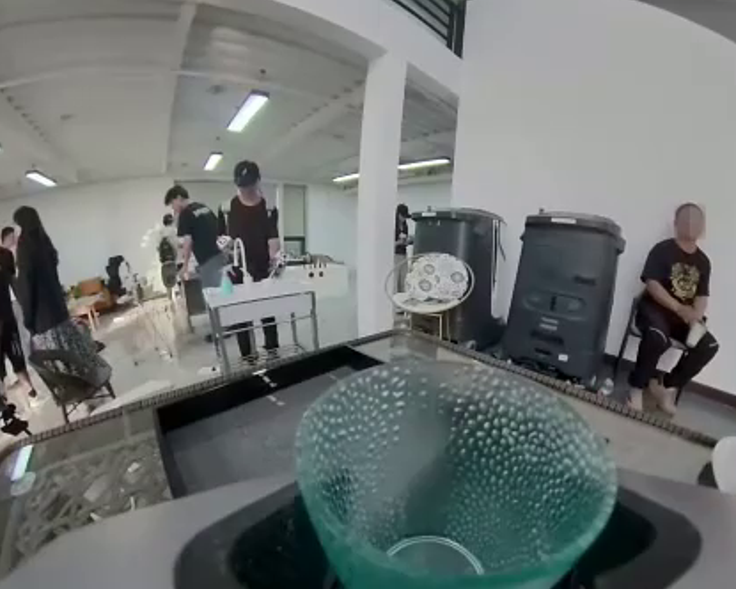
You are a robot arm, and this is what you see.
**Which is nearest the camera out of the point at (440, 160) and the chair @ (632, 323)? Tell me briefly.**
The nearer one is the chair @ (632, 323).

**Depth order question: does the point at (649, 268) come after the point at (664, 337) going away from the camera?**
Yes.

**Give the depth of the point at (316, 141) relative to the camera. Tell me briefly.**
I'd estimate 4.554 m.

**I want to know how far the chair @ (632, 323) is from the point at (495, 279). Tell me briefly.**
It comes to 1.023 m.

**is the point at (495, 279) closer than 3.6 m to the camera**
Yes.

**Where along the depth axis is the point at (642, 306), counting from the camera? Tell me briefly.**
I'd say 1.044 m.

